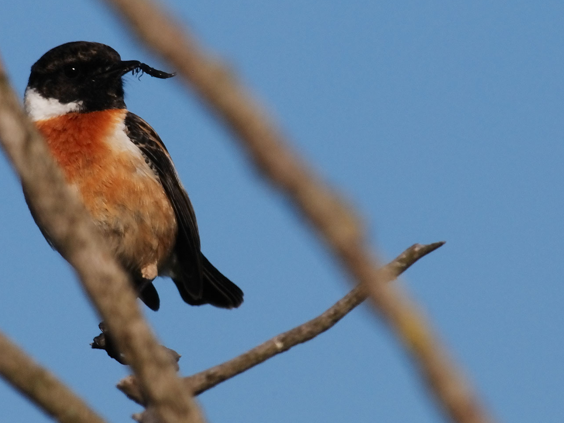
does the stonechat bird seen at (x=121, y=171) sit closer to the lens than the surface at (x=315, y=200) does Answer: no
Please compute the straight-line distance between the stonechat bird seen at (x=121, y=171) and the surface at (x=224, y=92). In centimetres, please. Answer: roughly 27.0cm
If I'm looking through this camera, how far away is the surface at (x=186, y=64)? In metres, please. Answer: roughly 0.212m
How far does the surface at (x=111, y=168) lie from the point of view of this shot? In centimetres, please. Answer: roughly 47.9cm
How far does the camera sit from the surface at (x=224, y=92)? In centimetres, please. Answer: roughly 21.2cm
